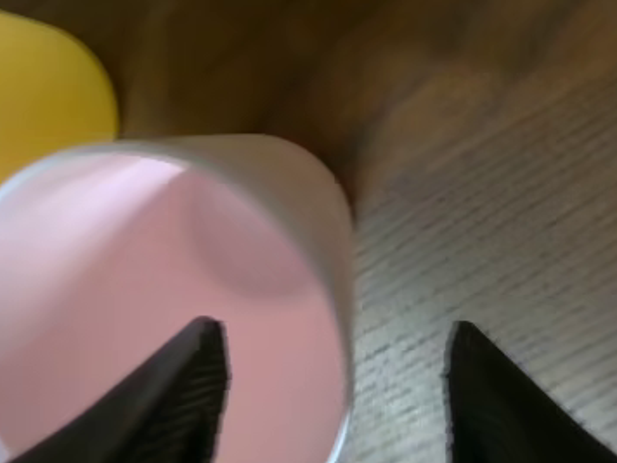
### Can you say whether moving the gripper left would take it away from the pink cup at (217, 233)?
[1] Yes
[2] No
[2]

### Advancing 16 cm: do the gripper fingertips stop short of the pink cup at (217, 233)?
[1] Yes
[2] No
[2]

